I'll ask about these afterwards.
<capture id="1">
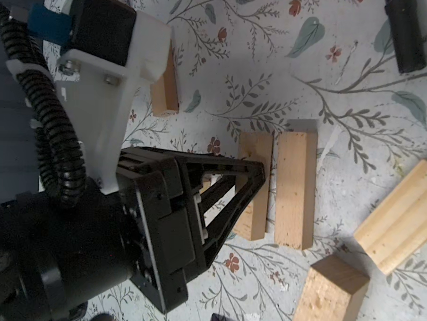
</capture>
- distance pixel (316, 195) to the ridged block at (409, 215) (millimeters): 67
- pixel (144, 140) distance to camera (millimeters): 381
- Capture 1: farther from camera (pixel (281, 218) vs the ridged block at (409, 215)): pixel (281, 218)
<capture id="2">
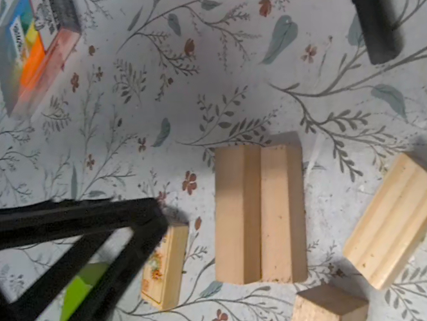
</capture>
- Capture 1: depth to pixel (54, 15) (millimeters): 166
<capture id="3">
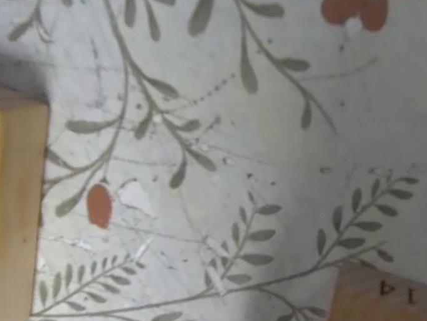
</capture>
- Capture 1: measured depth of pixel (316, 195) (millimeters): 214
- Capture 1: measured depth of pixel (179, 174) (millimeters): 174
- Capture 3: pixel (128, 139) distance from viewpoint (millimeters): 111
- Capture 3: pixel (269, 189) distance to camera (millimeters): 98
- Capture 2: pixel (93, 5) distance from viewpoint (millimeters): 456
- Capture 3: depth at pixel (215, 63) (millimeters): 98
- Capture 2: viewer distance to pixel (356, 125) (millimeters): 228
